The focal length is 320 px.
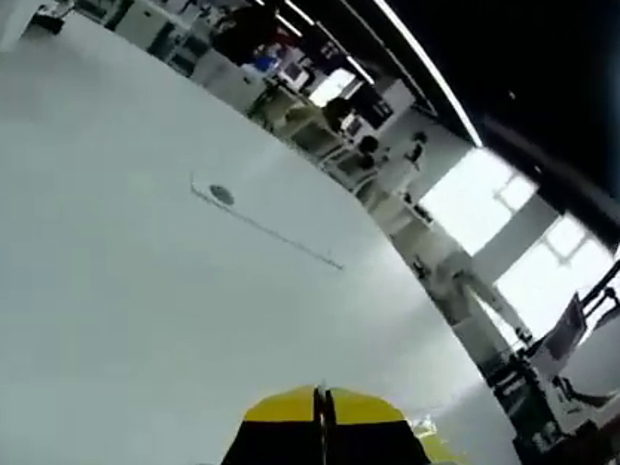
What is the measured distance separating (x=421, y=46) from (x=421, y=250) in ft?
10.05

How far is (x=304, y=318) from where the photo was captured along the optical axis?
1.101ft

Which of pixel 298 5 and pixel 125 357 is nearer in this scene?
pixel 125 357

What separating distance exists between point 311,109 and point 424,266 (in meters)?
3.05

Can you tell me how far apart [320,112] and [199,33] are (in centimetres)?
137.8

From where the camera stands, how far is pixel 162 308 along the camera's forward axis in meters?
0.21

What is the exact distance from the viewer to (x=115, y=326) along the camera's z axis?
168 mm

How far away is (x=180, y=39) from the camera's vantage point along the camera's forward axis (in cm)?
231.9

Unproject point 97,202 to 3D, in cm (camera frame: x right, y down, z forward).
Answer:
(-18.6, -2.7, 22.9)

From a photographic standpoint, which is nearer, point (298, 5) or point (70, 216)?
point (70, 216)

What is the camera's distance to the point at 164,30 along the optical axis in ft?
7.36

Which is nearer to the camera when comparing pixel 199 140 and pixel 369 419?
pixel 369 419

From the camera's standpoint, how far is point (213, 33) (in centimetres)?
232.0

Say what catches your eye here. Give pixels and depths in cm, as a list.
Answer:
- small round cover plate [220,195]: 41.3 cm

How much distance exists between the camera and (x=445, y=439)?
0.32m

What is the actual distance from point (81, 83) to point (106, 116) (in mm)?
95

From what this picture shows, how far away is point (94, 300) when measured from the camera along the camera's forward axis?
16.7 cm

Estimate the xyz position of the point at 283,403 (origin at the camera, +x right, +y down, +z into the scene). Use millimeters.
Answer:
(-9, 54, 89)
